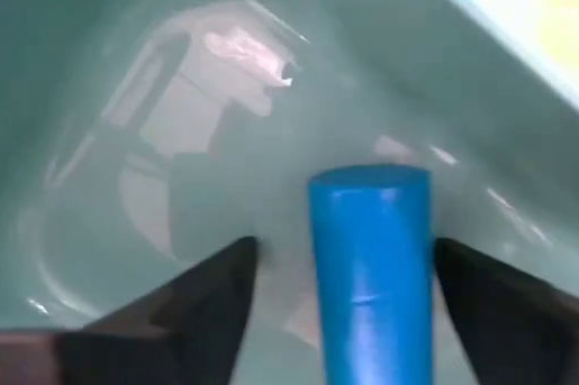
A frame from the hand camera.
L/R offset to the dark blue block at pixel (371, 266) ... right: 0.4 centimetres
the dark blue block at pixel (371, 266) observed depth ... 9.2 centimetres
